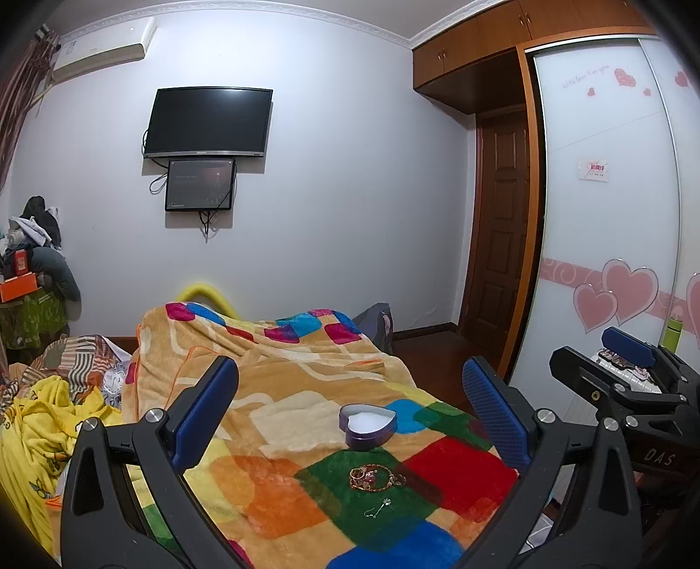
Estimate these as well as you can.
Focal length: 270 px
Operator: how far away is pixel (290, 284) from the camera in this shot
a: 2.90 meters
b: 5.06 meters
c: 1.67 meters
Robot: c
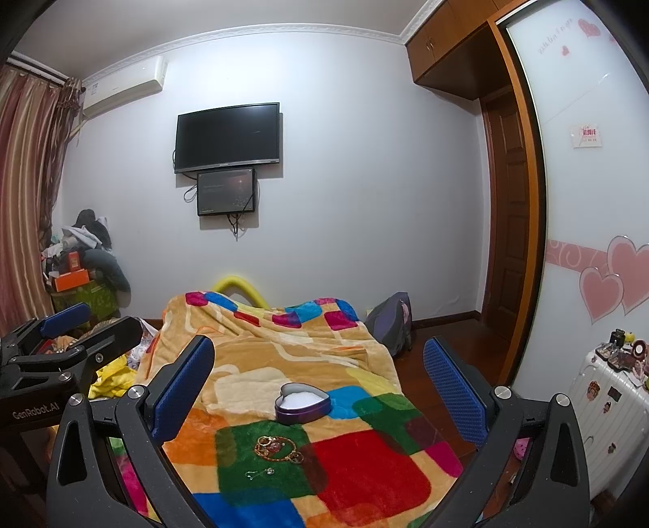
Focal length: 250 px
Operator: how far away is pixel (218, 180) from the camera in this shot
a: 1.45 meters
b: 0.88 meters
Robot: a
